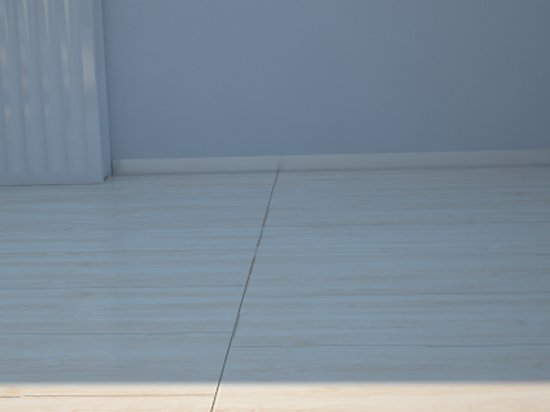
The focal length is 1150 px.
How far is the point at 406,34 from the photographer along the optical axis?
9.55 feet

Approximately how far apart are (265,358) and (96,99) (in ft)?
4.65

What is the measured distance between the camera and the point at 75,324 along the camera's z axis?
1.77 meters

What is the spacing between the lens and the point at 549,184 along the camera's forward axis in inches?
107

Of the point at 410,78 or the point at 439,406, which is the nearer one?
the point at 439,406

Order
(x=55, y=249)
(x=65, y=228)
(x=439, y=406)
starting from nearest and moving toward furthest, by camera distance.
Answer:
(x=439, y=406) < (x=55, y=249) < (x=65, y=228)

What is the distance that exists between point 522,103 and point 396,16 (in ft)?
1.27

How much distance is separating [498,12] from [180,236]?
1.09 m

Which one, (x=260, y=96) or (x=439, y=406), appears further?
(x=260, y=96)

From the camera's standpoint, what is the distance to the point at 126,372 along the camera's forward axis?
5.11 ft

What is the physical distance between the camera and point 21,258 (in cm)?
218

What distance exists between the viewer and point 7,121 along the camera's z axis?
2884 millimetres

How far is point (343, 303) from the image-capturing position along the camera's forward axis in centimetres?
184

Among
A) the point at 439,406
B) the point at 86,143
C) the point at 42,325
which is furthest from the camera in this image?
the point at 86,143

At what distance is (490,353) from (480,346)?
28 millimetres

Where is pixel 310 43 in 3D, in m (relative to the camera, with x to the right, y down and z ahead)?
(0.09, -0.42, 2.93)

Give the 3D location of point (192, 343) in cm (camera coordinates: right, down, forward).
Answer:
(-12, 20, 167)

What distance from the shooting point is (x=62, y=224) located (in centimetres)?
246

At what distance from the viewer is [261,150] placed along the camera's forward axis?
9.82 feet

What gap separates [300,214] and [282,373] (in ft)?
3.18

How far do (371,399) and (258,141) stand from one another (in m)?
1.61

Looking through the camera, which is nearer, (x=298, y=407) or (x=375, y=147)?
(x=298, y=407)

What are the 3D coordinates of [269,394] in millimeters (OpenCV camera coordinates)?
(-8, 238, 1468)
